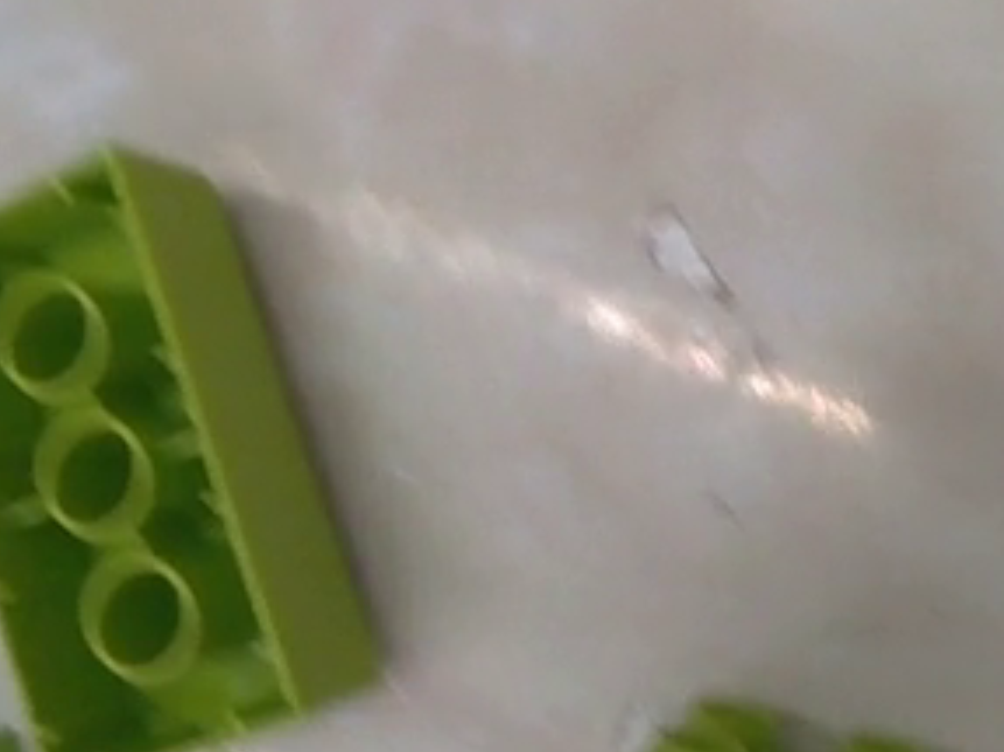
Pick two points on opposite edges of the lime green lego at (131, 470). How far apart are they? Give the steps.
Physical size ≈ 6.2 cm
Edges: (35, 191), (223, 737)
Size in pixels = sqrt((223 - 35)^2 + (737 - 191)^2) = 577 px
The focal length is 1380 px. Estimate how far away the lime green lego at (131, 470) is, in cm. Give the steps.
Depth = focal length * physical size / size in pixels = 1380 * 6.2 / 577 = 14.8 cm
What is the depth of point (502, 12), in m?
0.159
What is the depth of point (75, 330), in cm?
15.2
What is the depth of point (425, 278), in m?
0.160
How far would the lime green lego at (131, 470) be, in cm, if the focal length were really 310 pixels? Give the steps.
Depth = focal length * physical size / size in pixels = 310 * 6.2 / 577 = 3.3 cm
